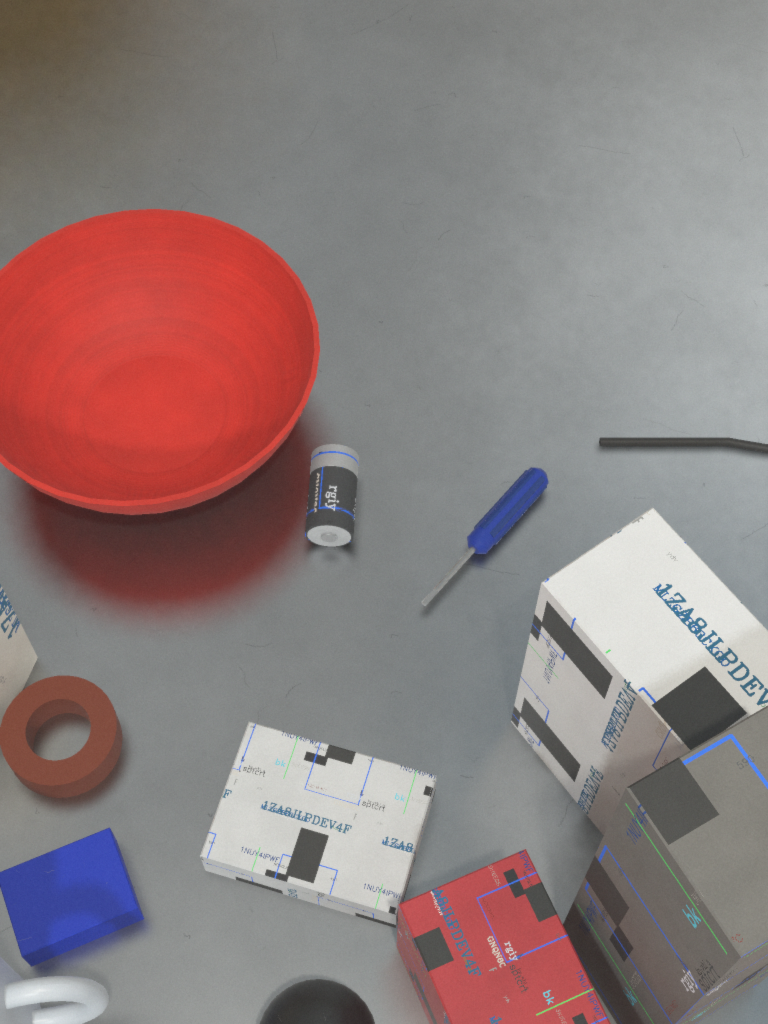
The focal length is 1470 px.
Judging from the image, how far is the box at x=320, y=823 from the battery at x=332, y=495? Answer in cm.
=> 17.8 cm
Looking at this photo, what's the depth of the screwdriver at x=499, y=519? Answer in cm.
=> 78.5 cm
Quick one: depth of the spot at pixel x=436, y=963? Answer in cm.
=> 60.6 cm
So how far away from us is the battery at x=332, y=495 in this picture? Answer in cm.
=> 77.8 cm
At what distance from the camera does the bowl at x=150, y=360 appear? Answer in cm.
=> 84.6 cm
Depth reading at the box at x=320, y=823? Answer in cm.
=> 69.0 cm
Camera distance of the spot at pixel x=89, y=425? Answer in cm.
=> 82.4 cm
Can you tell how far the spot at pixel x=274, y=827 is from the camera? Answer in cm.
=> 68.9 cm
